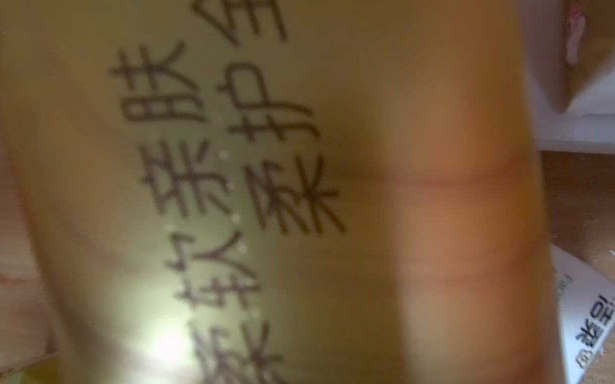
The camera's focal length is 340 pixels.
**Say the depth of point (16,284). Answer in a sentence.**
It's 353 mm away.

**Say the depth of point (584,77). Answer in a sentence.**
It's 110 mm away.

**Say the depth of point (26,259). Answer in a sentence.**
It's 352 mm away.

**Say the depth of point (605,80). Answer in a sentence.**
It's 100 mm away.

